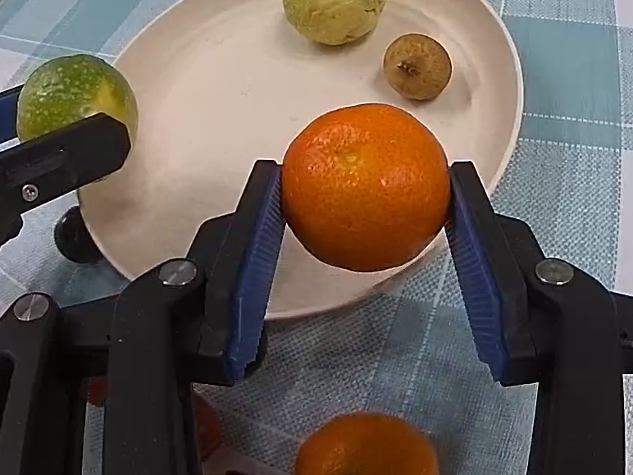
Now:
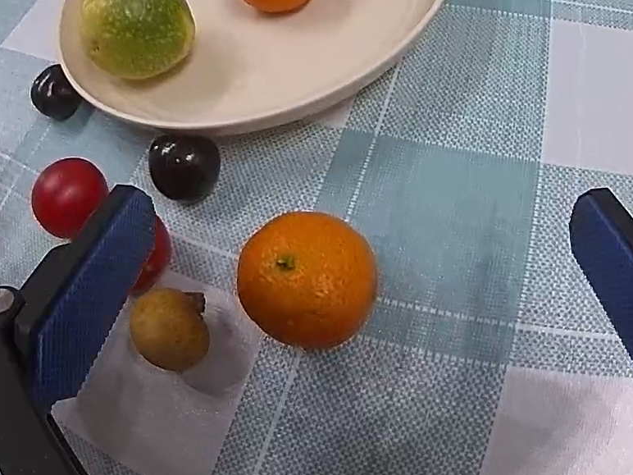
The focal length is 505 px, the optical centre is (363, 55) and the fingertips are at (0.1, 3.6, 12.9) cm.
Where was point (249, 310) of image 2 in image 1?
out of view
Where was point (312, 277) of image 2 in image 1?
out of view
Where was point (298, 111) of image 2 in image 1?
[353, 301]
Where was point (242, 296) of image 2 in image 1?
out of view
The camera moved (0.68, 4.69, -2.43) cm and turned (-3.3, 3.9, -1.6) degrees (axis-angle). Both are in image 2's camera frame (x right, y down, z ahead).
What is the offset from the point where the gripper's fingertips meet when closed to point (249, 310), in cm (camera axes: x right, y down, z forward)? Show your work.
Same point in image 1: out of view, so can't triangulate
Depth by eye ≈ 12.2 cm
Right of the camera ≈ -3.1 cm
Down from the camera ≈ 6.9 cm
From the fingertips = (right, down, depth) - fingertips = (-3.1, 6.9, 12.2) - (0.1, 3.6, 12.9) = (-3.2, 3.3, -0.7) cm
Would the fingertips close on that exact spot? no
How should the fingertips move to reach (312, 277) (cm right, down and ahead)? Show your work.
Same point in image 1: out of view, so can't triangulate
Depth by eye ≈ 12.0 cm
Right of the camera ≈ -1.3 cm
Down from the camera ≈ 5.7 cm
From the fingertips = (right, down, depth) - fingertips = (-1.3, 5.7, 12.0) - (0.1, 3.6, 12.9) = (-1.4, 2.1, -0.9) cm
Would the fingertips close on that exact spot? maybe
